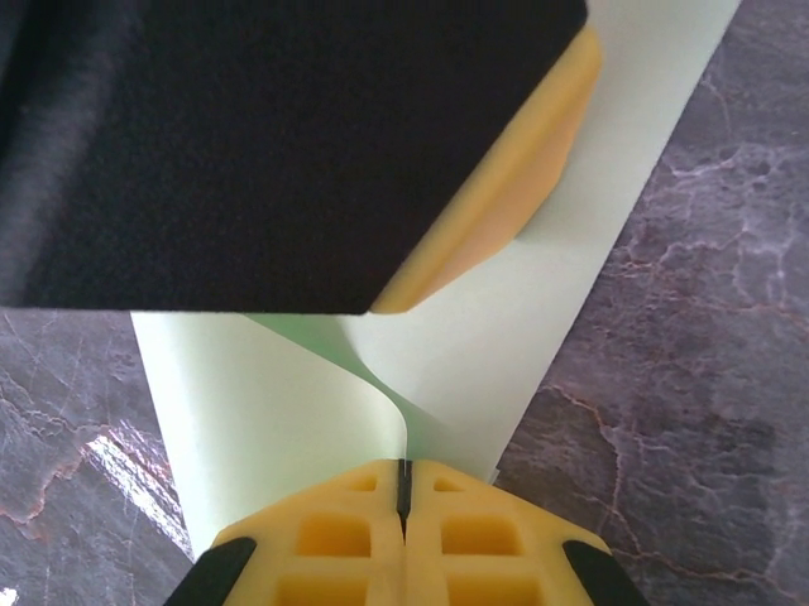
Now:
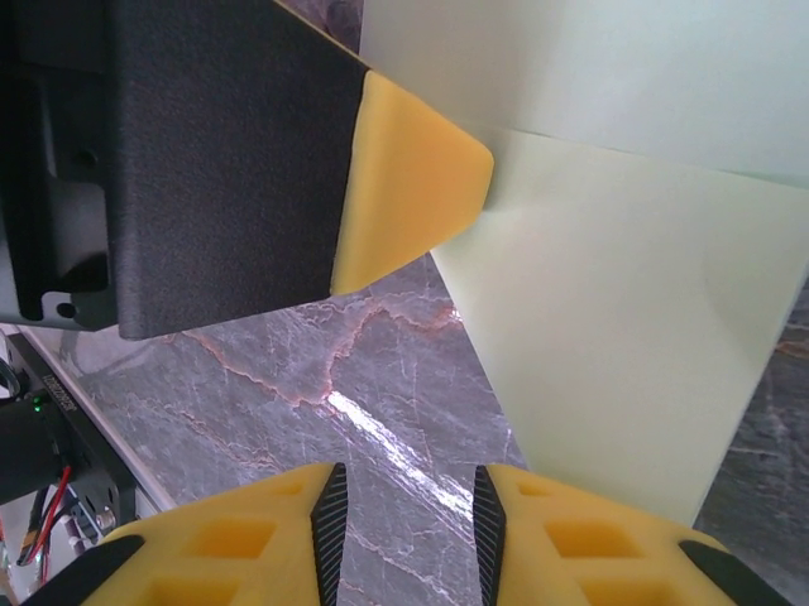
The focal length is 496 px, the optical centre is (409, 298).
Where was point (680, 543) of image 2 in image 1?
on the gripper
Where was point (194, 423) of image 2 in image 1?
out of view
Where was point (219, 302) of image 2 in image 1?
moved
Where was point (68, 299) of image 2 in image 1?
moved
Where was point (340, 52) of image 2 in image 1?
moved
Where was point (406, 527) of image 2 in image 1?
out of view
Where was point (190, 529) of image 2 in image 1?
on the gripper
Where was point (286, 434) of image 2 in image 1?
out of view
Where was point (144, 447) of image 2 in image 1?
out of view
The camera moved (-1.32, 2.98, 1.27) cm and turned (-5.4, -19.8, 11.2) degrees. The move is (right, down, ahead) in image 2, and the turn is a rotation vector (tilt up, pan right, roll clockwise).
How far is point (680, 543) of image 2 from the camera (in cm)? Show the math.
Same point in image 1: it moves with the camera, so can't triangulate
Depth by eye ≈ 6.2 cm
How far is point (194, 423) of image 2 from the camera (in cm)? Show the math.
Same point in image 1: out of view, so can't triangulate
Depth by eye ≈ 22.0 cm
